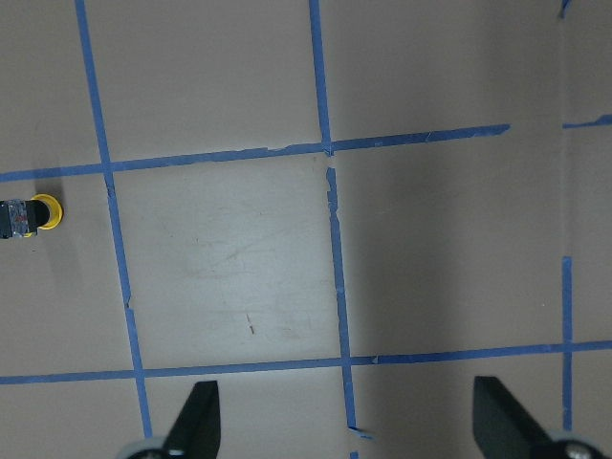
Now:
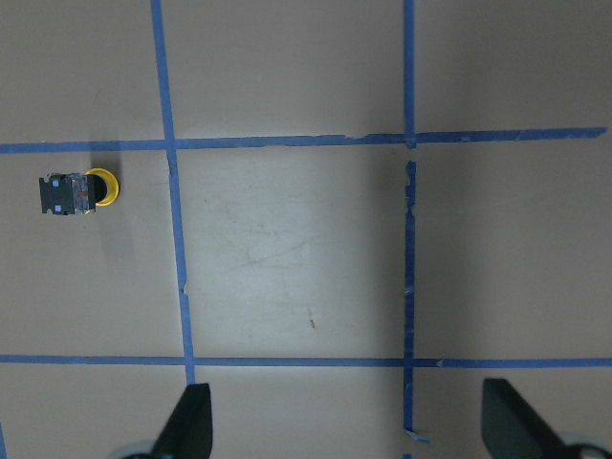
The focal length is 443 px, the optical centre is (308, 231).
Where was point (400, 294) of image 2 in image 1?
[332, 295]
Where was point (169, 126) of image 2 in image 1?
[105, 151]
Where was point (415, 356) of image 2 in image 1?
[351, 354]
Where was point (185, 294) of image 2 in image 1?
[130, 308]
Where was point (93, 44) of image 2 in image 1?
[31, 81]
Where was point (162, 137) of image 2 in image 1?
[98, 161]
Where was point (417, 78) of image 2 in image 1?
[328, 91]
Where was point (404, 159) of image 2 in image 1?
[324, 166]
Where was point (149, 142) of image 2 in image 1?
[87, 166]
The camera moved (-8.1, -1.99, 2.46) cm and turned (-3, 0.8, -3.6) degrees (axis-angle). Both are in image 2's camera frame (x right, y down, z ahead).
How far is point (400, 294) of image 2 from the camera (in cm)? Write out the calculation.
Same point in image 1: (332, 295)
Lens distortion: small
With the camera's turn undone = (332, 295) rotated by (3, -0.8, 3.6) degrees = (322, 273)
Shift in x = 322 - 400 = -78 px
Pixels from centre = 322 - 308 = 14 px
Depth = (focal length * move right - pixels from centre * move ahead) / shift = (443 * (-8.1) - 14 * 2.46) / (-78) = (-3588.3 - 34.44) / (-78) = -3622.74 / (-78) = 46.4 cm
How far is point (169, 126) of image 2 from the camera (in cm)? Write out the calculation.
Same point in image 1: (105, 151)
Lens distortion: small
With the camera's turn undone = (105, 151) rotated by (3, -0.8, 3.6) degrees = (101, 113)
Shift in x = 101 - 169 = -68 px
Pixels from centre = 101 - 308 = -207 px
Depth = (focal length * move right - pixels from centre * move ahead) / shift = (443 * (-8.1) - (-207) * 2.46) / (-68) = (-3588.3 - (-509.22)) / (-68) = -3079.08 / (-68) = 45.3 cm
